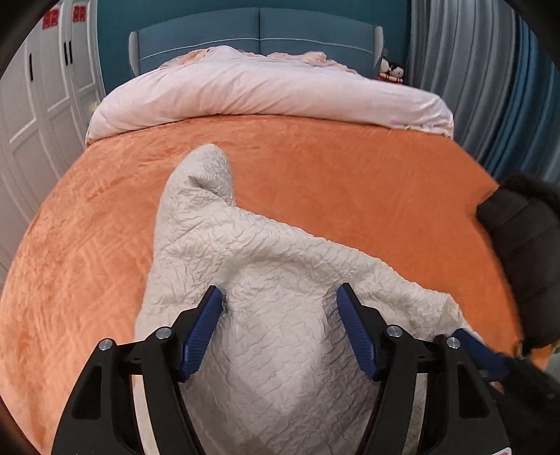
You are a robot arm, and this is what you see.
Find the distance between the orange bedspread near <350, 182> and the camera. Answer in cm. around 43.8 cm
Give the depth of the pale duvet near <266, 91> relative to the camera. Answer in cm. around 62.7 cm
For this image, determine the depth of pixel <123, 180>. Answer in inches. around 17.1 in
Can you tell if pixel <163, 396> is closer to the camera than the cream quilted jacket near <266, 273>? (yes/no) yes
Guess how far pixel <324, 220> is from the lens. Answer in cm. around 35.9 cm
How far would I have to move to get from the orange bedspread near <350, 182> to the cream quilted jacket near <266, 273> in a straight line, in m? around 0.379 m
